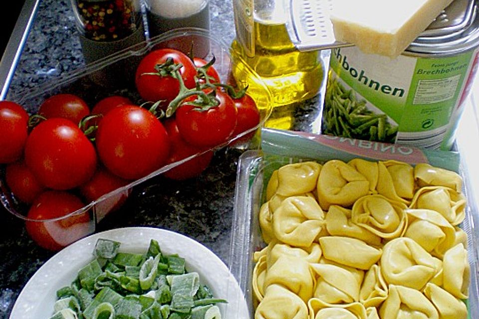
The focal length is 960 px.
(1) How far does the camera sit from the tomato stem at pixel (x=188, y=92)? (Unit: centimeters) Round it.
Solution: It's roughly 60 centimeters from the lens.
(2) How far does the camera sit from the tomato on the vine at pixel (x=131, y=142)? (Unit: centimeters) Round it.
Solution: It's roughly 58 centimeters from the lens.
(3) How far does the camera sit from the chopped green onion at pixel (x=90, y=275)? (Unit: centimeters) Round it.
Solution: It's roughly 57 centimeters from the lens.
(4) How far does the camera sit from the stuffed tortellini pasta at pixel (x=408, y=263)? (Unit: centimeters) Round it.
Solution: It's roughly 53 centimeters from the lens.
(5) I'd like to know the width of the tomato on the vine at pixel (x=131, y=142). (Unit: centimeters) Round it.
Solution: roughly 4 centimeters
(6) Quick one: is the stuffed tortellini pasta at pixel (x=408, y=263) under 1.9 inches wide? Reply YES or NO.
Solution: YES
